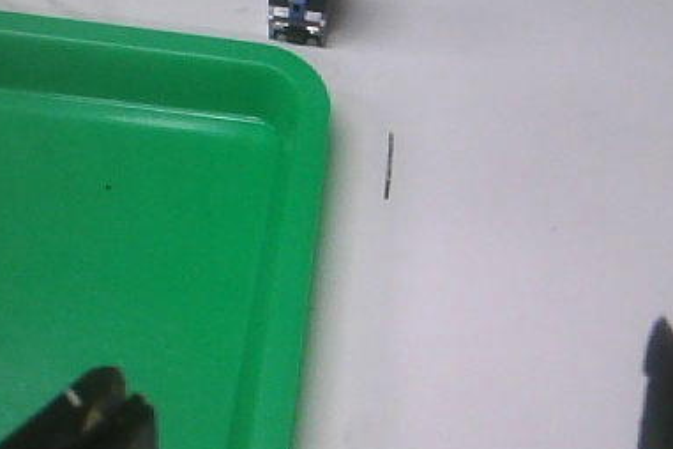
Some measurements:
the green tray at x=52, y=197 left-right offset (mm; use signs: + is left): +145
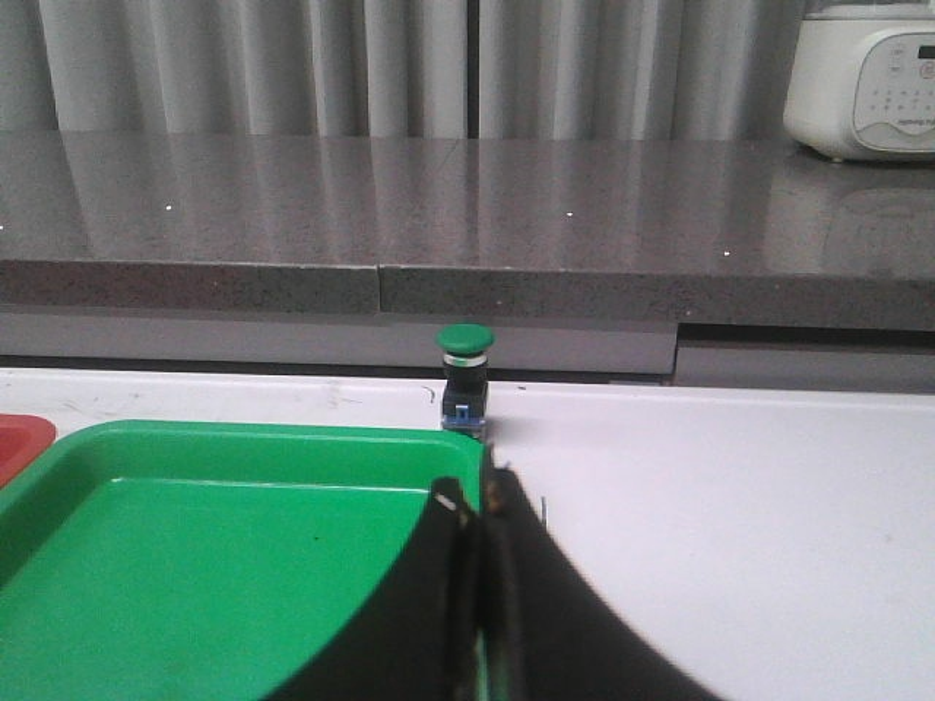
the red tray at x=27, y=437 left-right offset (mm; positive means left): +269
